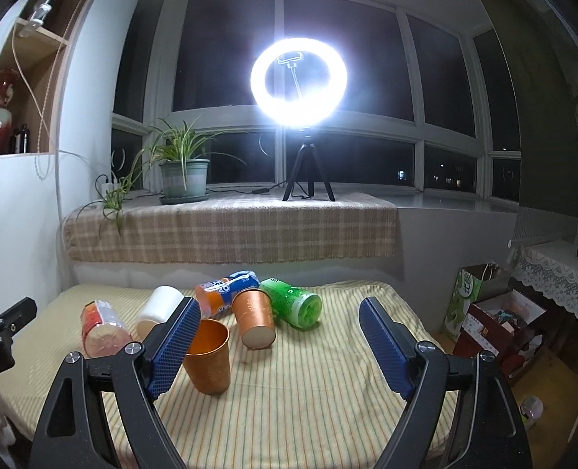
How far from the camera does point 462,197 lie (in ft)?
4.617

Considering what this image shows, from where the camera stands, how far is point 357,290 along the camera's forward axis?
0.498 m

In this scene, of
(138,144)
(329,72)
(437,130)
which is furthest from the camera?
(437,130)

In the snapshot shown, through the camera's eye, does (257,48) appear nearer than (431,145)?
Yes

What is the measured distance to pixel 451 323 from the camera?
62.2cm

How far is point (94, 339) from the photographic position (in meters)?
0.216

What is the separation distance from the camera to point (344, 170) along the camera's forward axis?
1.301 metres

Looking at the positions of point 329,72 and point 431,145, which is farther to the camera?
point 431,145

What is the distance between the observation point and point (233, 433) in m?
0.184

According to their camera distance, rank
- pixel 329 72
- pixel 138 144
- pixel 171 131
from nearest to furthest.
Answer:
pixel 329 72, pixel 171 131, pixel 138 144

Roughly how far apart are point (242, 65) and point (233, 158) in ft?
1.834

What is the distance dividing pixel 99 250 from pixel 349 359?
0.639 metres

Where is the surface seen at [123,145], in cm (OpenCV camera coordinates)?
(-77.7, -42.6, 85.1)

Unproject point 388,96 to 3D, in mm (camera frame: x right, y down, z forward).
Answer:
(635, -867, 1205)

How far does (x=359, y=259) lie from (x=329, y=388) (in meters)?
0.363

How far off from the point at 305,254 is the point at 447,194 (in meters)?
1.413

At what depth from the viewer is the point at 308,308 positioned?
38.0 cm

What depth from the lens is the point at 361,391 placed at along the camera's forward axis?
242 mm

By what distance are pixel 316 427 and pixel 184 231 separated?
464 mm

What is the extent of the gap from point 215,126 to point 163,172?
688 millimetres

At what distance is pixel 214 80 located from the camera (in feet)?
3.513

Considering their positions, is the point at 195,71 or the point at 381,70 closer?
the point at 195,71

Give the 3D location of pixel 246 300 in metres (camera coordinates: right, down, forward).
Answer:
(-0.068, 0.106, 0.366)
